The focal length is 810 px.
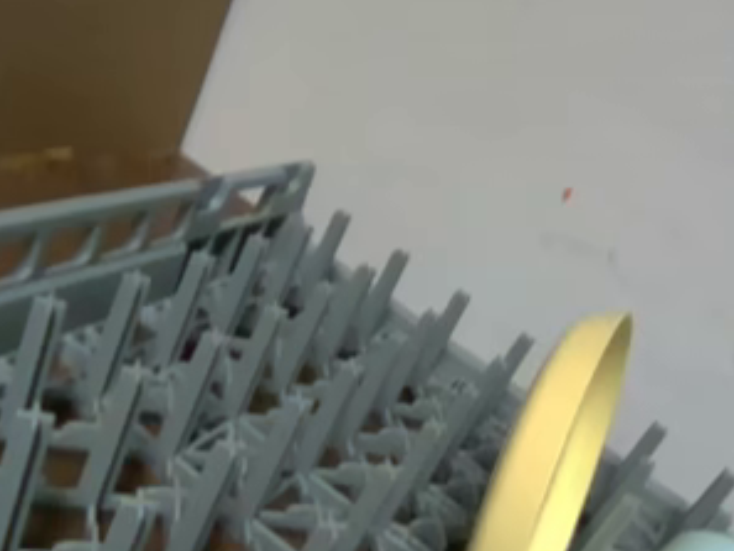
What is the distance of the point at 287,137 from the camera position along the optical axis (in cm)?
72.6

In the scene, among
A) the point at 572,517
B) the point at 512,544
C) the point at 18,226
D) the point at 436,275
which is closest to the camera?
the point at 512,544

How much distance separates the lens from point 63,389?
0.428 m

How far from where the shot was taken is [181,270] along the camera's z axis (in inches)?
20.70

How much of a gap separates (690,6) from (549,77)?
4.30 inches

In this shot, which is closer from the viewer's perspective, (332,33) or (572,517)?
(572,517)

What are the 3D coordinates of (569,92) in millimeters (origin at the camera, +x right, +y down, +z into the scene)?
(154, -137, 605)

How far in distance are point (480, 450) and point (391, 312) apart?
0.146 m

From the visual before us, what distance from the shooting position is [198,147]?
775mm

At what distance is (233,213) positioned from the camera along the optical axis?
580 millimetres

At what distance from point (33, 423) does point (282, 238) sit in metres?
0.350

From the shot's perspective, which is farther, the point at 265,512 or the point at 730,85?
the point at 730,85

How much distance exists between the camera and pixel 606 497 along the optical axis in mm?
536

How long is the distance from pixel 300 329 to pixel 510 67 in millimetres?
273

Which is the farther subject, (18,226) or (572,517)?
(572,517)

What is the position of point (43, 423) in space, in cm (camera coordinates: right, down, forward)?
(-11.8, 5.4, 29.7)

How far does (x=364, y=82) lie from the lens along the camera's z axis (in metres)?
0.682

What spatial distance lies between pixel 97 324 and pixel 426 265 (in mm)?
291

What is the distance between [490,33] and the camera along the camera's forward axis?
62.7 cm

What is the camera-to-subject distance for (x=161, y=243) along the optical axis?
0.506 metres

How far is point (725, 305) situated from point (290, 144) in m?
0.389

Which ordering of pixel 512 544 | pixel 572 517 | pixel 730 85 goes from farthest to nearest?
1. pixel 730 85
2. pixel 572 517
3. pixel 512 544

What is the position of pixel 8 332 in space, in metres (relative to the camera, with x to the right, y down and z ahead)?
(-0.182, 0.030, 0.419)
